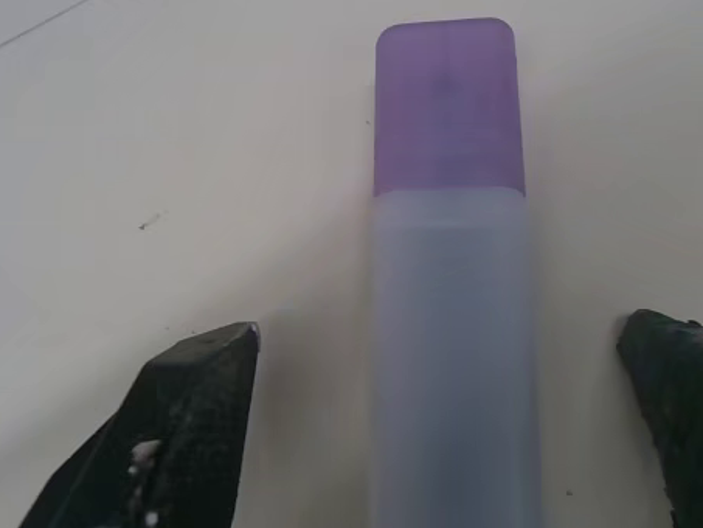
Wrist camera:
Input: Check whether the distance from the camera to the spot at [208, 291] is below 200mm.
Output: Yep
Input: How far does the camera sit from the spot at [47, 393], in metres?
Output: Approx. 0.12m
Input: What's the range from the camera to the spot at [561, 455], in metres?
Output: Approx. 0.09m
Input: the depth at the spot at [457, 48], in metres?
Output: Approx. 0.11m
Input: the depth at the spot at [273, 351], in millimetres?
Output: Approx. 110mm
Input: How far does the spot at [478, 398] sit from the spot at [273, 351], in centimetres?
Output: Approx. 4cm
